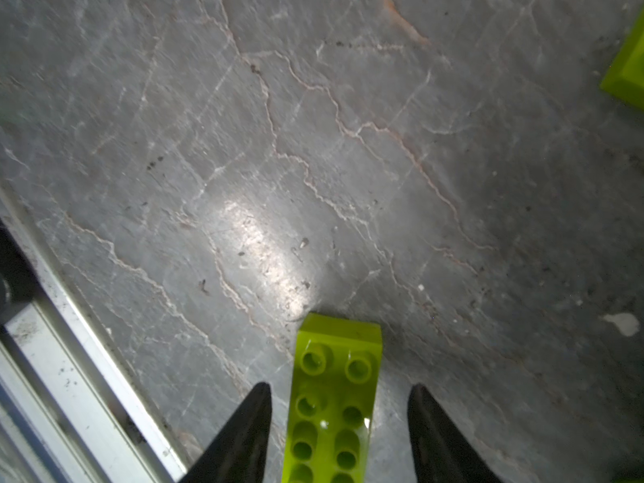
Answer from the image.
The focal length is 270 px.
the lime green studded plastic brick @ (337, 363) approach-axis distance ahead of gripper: 0.007 m
